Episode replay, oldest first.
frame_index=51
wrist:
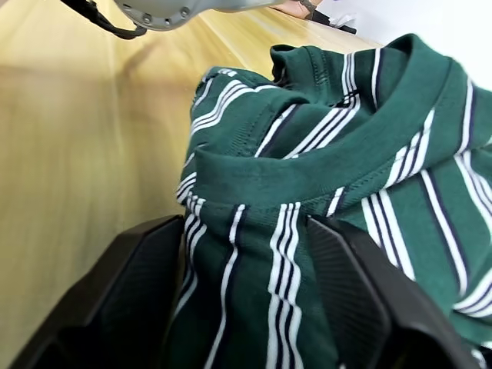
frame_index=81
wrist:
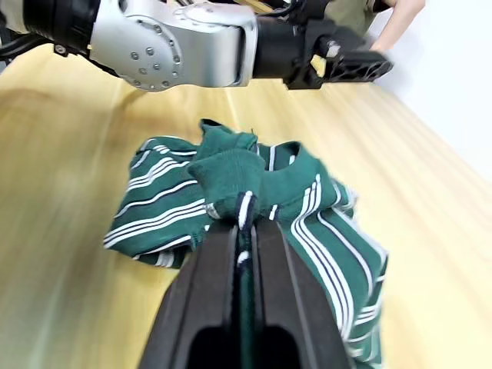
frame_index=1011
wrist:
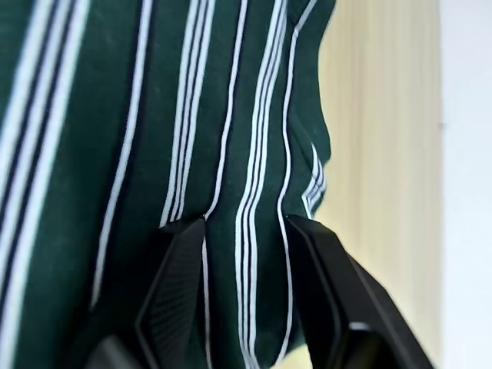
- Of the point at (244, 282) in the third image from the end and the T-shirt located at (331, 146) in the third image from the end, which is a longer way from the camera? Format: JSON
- {"estimate": "T-shirt located at (331, 146) in the third image from the end"}
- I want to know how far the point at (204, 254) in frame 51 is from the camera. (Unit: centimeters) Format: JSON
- {"estimate_cm": 9.2}
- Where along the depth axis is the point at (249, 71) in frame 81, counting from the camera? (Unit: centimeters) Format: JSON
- {"estimate_cm": 21.1}
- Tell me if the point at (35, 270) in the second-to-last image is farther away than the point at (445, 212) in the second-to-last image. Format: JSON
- {"estimate": false}
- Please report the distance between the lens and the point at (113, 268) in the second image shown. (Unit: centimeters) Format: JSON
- {"estimate_cm": 14.5}
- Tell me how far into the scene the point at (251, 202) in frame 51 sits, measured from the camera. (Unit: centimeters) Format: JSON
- {"estimate_cm": 9.9}
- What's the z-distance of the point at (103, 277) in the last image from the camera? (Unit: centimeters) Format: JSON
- {"estimate_cm": 7.3}
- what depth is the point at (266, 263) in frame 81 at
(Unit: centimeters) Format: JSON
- {"estimate_cm": 6.7}
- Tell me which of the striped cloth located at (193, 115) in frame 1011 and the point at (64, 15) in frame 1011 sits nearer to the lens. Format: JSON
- {"estimate": "point at (64, 15) in frame 1011"}
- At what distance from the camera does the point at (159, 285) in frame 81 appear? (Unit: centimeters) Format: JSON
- {"estimate_cm": 14.6}
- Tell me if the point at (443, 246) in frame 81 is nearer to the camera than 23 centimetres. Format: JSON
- {"estimate": false}
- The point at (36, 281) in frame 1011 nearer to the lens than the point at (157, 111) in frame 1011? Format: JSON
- {"estimate": true}
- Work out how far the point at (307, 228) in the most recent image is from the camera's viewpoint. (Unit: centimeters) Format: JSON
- {"estimate_cm": 7.8}
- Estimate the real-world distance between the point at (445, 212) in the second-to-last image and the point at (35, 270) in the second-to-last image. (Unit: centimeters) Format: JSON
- {"estimate_cm": 50.3}
